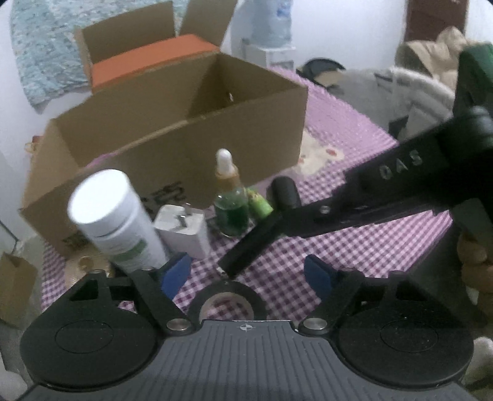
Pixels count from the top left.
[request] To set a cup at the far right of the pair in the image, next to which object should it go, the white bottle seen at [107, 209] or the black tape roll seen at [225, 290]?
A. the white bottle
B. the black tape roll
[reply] B
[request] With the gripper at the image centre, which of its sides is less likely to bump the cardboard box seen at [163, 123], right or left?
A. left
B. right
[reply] B
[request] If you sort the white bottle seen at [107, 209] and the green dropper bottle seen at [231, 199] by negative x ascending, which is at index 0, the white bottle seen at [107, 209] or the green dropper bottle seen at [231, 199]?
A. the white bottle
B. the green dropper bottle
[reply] B
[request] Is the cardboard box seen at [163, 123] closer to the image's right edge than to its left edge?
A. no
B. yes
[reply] A
